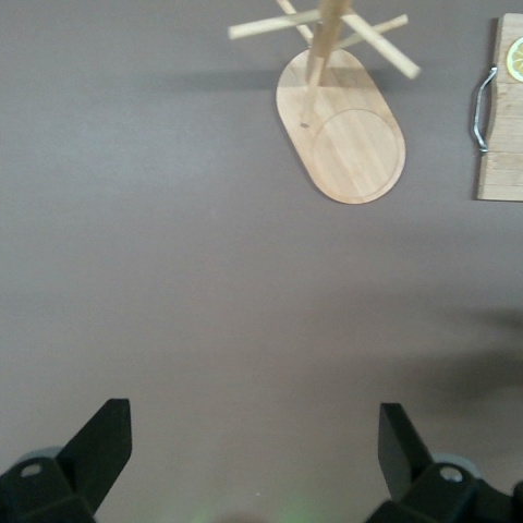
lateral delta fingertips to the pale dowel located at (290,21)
0.6 in to the right
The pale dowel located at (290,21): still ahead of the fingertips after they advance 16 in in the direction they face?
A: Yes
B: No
B: No
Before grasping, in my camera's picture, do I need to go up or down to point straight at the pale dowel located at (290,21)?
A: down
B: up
B: up
